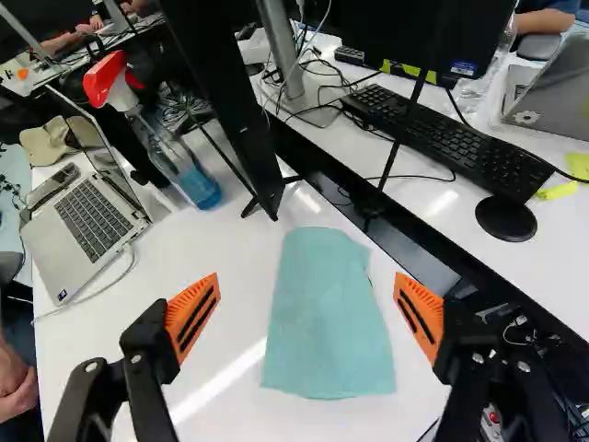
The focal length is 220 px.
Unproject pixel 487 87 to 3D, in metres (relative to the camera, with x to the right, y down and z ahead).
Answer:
(0.388, -0.300, 0.450)

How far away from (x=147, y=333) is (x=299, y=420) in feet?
0.87

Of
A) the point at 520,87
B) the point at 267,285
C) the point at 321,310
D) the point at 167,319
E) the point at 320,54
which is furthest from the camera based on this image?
the point at 320,54

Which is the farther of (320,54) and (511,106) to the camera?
(320,54)

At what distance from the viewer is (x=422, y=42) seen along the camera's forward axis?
35.6 cm

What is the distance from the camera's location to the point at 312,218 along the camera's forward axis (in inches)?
16.93

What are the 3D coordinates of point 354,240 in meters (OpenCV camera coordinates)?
(0.092, 0.020, 0.389)

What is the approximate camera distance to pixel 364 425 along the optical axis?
10.33 inches

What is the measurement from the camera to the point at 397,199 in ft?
1.37

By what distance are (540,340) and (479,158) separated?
784 millimetres

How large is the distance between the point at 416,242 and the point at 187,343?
0.40m

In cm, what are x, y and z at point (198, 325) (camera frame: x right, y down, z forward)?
(-7.1, 6.5, 14.9)

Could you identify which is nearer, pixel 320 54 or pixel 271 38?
pixel 271 38

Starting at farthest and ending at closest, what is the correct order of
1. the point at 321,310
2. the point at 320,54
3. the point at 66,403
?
the point at 320,54, the point at 321,310, the point at 66,403

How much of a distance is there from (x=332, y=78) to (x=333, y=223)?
19.40 inches

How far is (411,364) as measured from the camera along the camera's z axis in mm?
288

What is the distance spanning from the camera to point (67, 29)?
108.7 cm

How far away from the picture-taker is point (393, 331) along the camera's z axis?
311mm

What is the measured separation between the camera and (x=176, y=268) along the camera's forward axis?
41.9cm

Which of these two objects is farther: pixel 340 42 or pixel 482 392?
pixel 340 42

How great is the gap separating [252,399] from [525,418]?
308 millimetres

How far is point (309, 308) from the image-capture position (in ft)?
1.07

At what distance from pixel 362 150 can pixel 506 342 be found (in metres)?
0.87
